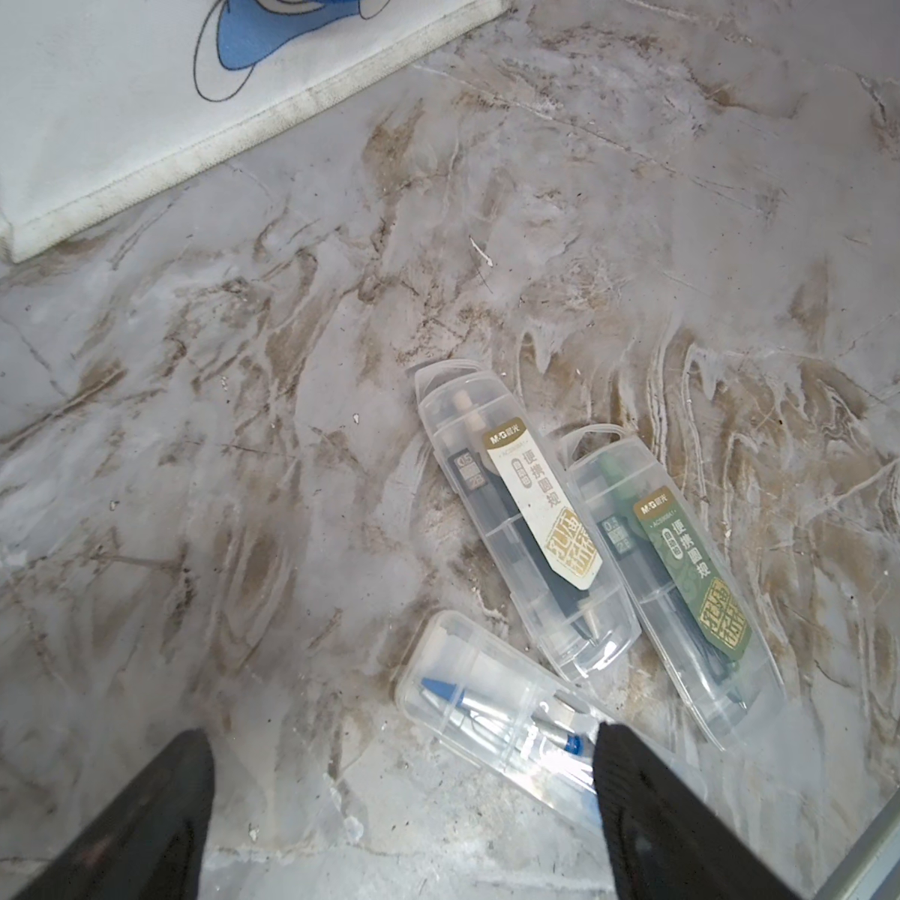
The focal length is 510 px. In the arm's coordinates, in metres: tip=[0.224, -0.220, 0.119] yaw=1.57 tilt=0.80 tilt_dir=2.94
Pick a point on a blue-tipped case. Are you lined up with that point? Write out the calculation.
Blue-tipped case: pixel (481, 703)
Spot straight below the gripper: (352, 696)
Offset right in the picture: about 0.053 m
Offset up in the picture: about -0.003 m
Picture right, in the arm's axes = (cos(yaw), sin(yaw)) = (cos(1.57), sin(1.57)) = (0.001, 1.000)
Picture up, in the arm's axes = (-sin(yaw), cos(yaw)) = (-1.000, 0.001)
Move = offset right * picture right + offset up * picture up = 0.053 * (0.001, 1.000) + (-0.003) * (-1.000, 0.001) = (0.003, 0.053) m
Goal = tip + move = (0.224, -0.220) + (0.003, 0.053) = (0.227, -0.167) m
Distance to move = sqrt(0.003^2 + 0.053^2) = 0.053 m
Lined up (within 0.02 m)? 0.053 >= 0.02, so no
